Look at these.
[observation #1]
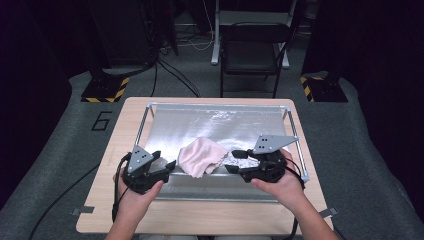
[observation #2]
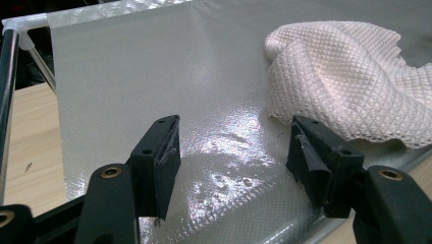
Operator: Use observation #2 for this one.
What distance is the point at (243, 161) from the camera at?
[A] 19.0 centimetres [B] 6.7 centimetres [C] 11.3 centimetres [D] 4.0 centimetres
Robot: C
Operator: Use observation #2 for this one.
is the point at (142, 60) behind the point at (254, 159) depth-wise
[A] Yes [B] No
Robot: A
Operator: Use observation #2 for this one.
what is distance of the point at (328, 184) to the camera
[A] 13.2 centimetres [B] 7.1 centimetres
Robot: B
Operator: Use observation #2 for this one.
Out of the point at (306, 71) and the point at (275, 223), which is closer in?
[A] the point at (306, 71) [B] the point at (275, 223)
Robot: B
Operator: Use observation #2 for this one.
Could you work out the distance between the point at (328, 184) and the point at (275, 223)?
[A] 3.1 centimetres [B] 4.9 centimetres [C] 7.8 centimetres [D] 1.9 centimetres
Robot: A
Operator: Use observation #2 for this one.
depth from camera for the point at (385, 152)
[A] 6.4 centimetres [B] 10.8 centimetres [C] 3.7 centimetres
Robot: B
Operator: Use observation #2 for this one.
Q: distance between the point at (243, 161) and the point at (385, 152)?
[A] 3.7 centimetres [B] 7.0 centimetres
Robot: B
